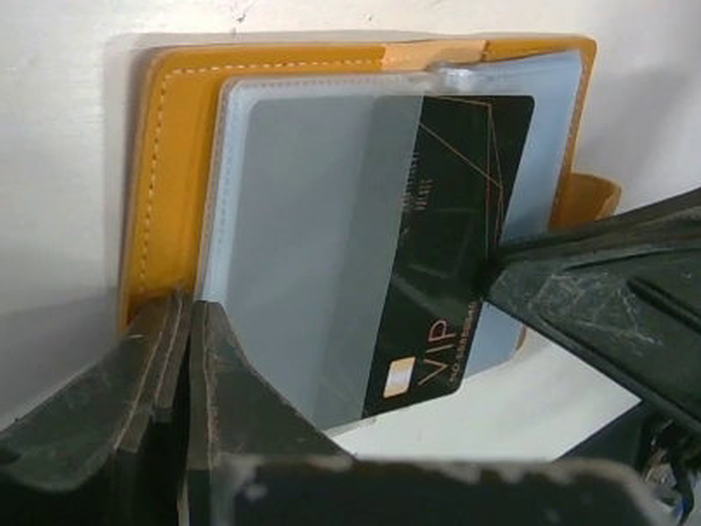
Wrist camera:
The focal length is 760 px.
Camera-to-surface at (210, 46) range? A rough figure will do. ~13 cm.
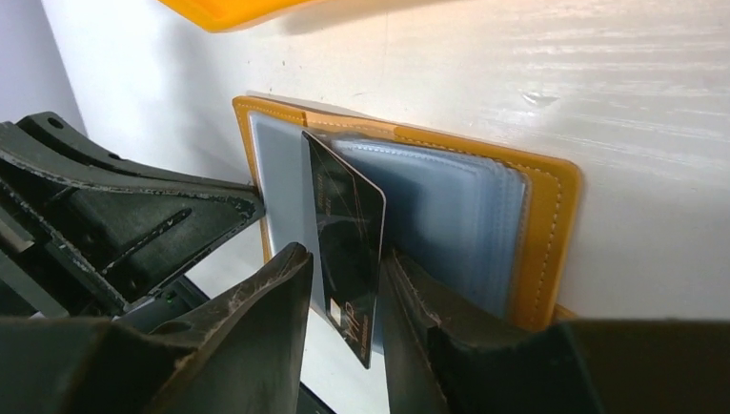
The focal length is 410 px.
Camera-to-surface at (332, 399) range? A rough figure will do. ~26 cm.
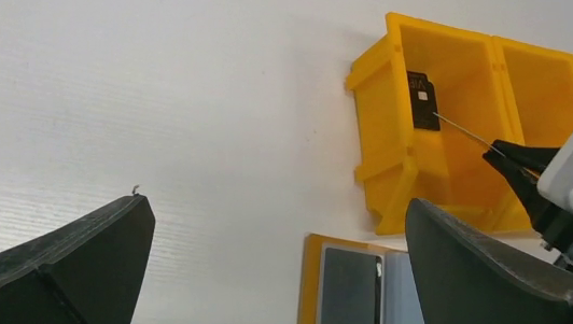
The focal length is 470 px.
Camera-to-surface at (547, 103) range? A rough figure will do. ~50 cm.
